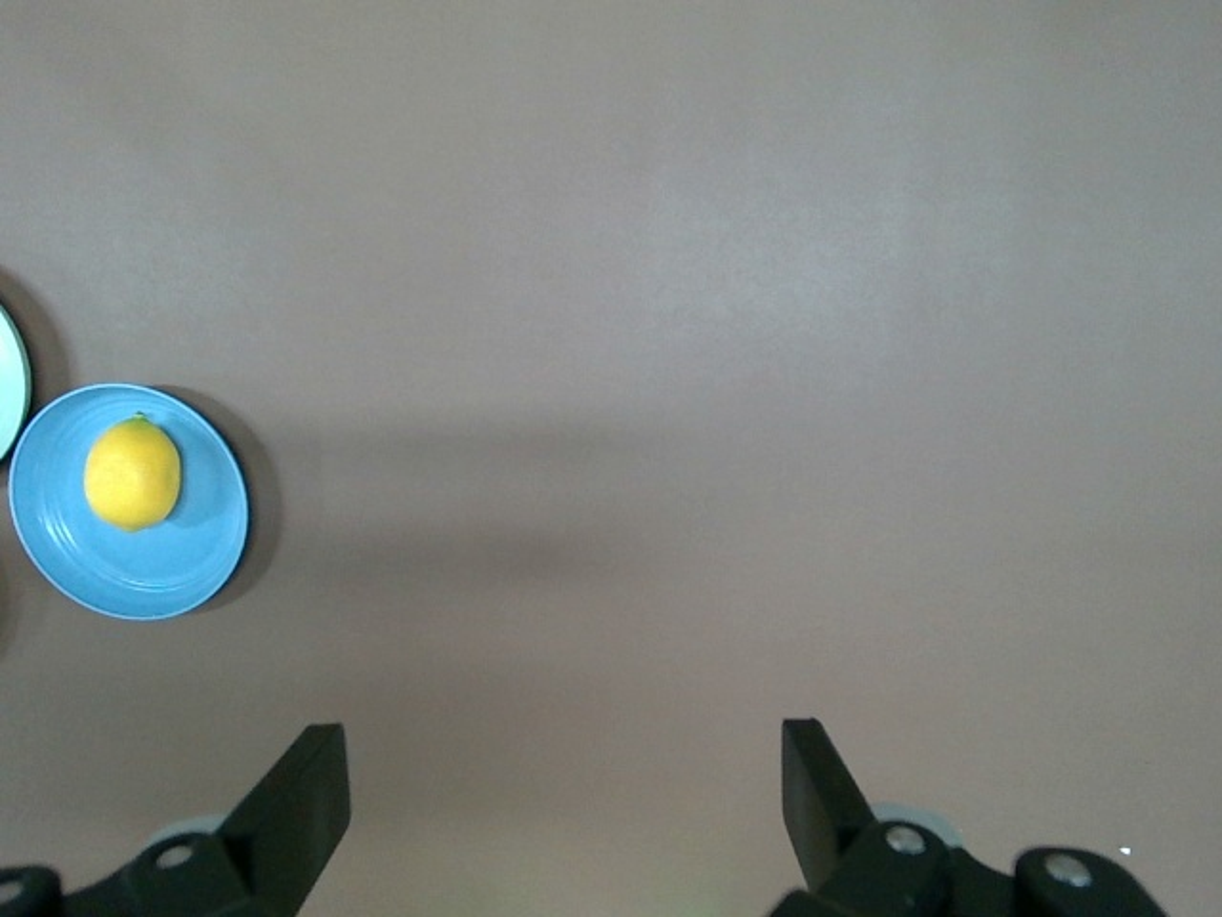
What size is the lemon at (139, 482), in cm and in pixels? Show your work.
True span ≈ 7.5 cm
Edges: (96, 439), (169, 512)
Span in pixels = √((169 − 96)² + (512 − 439)²) = 103 px
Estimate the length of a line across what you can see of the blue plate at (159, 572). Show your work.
True span ≈ 19.6 cm
Edges: (128, 384), (128, 618)
Span in pixels = 618 − 384 = 234 px
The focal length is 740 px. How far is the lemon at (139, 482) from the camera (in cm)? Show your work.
Distance from the camera = focal length × true span ÷ span in pixels = 740 × 7.5 ÷ 103 = 53.9 cm
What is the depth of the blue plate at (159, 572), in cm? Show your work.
Distance from the camera = focal length × true span ÷ span in pixels = 740 × 19.6 ÷ 234 = 62.0 cm
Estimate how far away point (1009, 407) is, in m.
0.58
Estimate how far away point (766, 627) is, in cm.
61.8
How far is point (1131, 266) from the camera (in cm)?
55.8
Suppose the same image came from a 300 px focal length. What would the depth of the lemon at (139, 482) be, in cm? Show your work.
Distance from the camera = focal length × true span ÷ span in pixels = 300 × 7.5 ÷ 103 = 21.8 cm
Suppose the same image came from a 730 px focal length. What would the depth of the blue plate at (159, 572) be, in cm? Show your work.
Distance from the camera = focal length × true span ÷ span in pixels = 730 × 19.6 ÷ 234 = 61.1 cm
